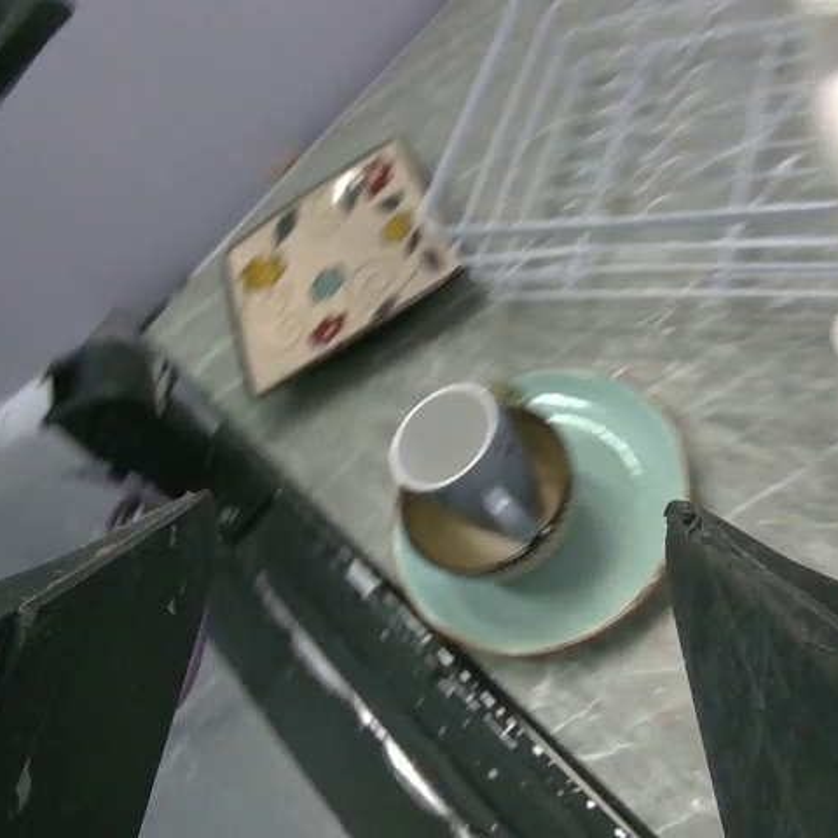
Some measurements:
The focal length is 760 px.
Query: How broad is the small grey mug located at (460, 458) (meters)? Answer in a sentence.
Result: Side to side, the width of the small grey mug located at (460, 458) is about 0.086 meters.
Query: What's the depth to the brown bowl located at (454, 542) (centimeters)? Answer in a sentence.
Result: The range from the camera to the brown bowl located at (454, 542) is 45.6 centimeters.
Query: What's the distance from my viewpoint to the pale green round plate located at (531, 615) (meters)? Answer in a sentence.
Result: Looking through the camera, the pale green round plate located at (531, 615) is about 0.466 meters away.
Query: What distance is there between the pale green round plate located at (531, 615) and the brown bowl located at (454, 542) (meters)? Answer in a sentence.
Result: distance from the pale green round plate located at (531, 615) to the brown bowl located at (454, 542) is roughly 0.067 meters
